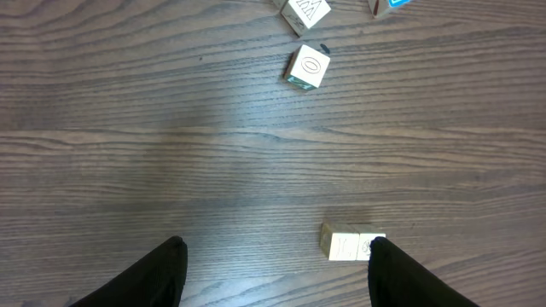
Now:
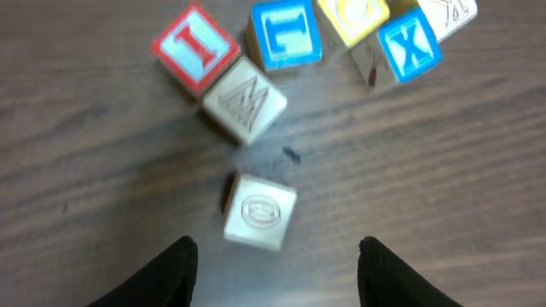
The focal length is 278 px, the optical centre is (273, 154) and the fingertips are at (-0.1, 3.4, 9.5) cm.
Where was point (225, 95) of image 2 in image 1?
out of view
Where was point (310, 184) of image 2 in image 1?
[334, 68]
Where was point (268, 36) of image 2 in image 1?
out of view
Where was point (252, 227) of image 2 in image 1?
[306, 71]
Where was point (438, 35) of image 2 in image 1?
out of view
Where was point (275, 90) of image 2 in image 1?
[324, 1]
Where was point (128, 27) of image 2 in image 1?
out of view
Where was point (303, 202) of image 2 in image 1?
[328, 78]
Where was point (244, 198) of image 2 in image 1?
[303, 57]
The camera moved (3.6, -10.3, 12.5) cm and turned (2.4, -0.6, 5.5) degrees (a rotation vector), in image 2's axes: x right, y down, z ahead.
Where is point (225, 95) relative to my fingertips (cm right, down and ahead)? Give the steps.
Match in image 1: out of view, so can't triangulate
Depth ≈ 12.9 cm
Right of the camera = (x − centre x) × depth ÷ focal length = (225 − 273) × 12.9 ÷ 278 = -2.2 cm
Down from the camera = (y − centre y) × depth ÷ focal length = (95 − 154) × 12.9 ÷ 278 = -2.7 cm
Offset = (right, down, depth) − fingertips = (-2.2, -2.7, 12.9) − (-0.1, 3.4, 9.5) = (-2.1, -6.1, 3.4) cm
Would the fingertips close on that exact spot? no
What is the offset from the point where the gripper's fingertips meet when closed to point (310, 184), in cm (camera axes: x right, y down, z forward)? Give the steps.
Match in image 1: (334, 68)
Lens distortion: small
With the camera's turn undone = (334, 68) rotated by (-2.4, 0.6, -5.5) degrees = (328, 75)
Disparity in y = 75 − 184 = -109 px
Pixels from centre = 75 − 154 = -79 px
Depth = (focal length × move down − pixels from centre × move ahead) ÷ disparity = (278 × (-10.3) − (-79) × 12.5) ÷ (-109) = (-2863.4 − (-987.5)) ÷ (-109) = -1875.9 ÷ (-109) = 17.2 cm
Right of the camera = (x − centre x) × depth ÷ focal length = (310 − 273) × 17.2 ÷ 278 = 2.3 cm
Down from the camera = (y − centre y) × depth ÷ focal length = (184 − 154) × 17.2 ÷ 278 = 1.9 cm
Offset = (right, down, depth) − fingertips = (2.3, 1.9, 17.2) − (-0.1, 3.4, 9.5) = (2.4, -1.5, 7.7) cm
Would the fingertips close on that exact spot? no
